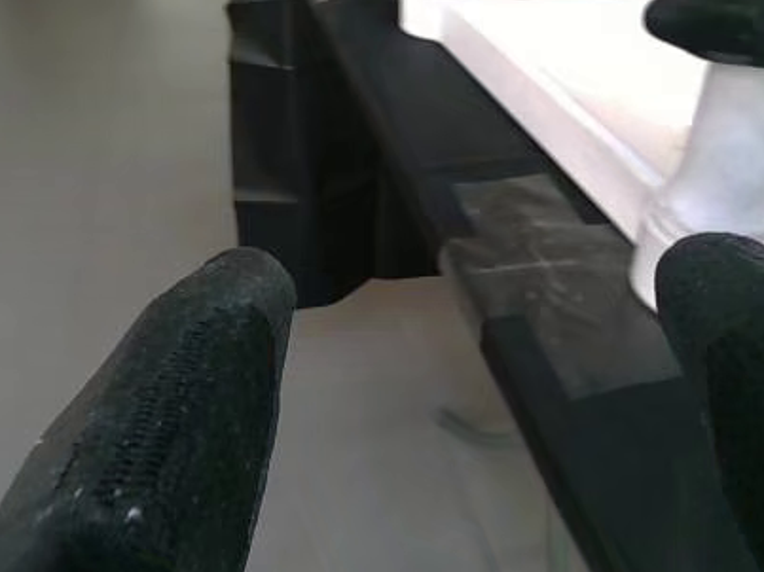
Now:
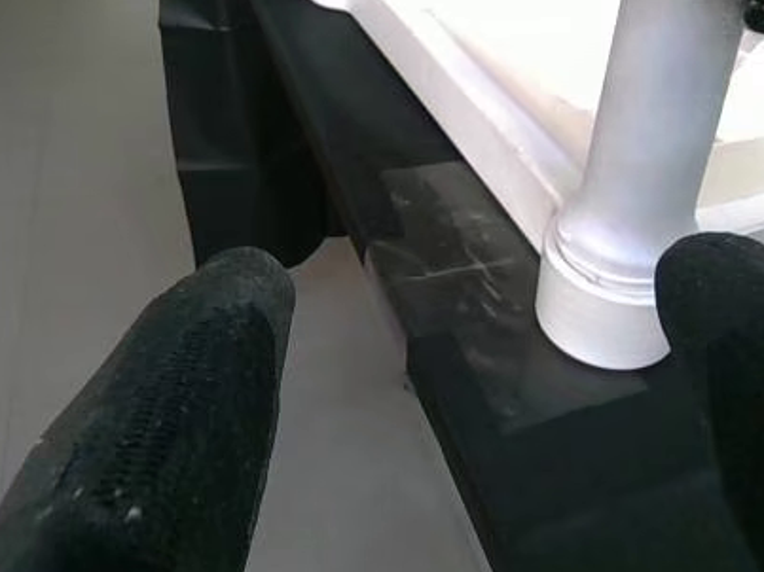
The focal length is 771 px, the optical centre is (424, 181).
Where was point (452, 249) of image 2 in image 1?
[519, 249]
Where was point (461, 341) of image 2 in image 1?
[531, 324]
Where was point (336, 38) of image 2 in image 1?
[408, 69]
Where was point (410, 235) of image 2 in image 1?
[483, 236]
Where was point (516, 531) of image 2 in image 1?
[584, 478]
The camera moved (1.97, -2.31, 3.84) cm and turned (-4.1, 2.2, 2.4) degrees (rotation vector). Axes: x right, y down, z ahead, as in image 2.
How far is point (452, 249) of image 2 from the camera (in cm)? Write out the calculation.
In image 1: (519, 249)
Lens distortion: small
Corrected for the turn = (519, 249) rotated by (4.1, -2.2, -2.4) degrees = (490, 190)
Shift in y = 190 − 249 = -59 px
Pixels from centre = 190 − 181 = 9 px
Depth = (focal length × move down − pixels from centre × move ahead) / shift = (771 × (-2.31) − 9 × 3.84) / (-59) = (-1781.01 − 34.56) / (-59) = -1815.57 / (-59) = 30.8 cm
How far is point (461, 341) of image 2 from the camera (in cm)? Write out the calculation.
In image 1: (531, 324)
Lens distortion: small
Corrected for the turn = (531, 324) rotated by (4.1, -2.2, -2.4) degrees = (505, 263)
Shift in y = 263 − 341 = -78 px
Pixels from centre = 263 − 181 = 82 px
Depth = (focal length × move down − pixels from centre × move ahead) / shift = (771 × (-2.31) − 82 × 3.84) / (-78) = (-1781.01 − 314.88) / (-78) = -2095.89 / (-78) = 26.9 cm
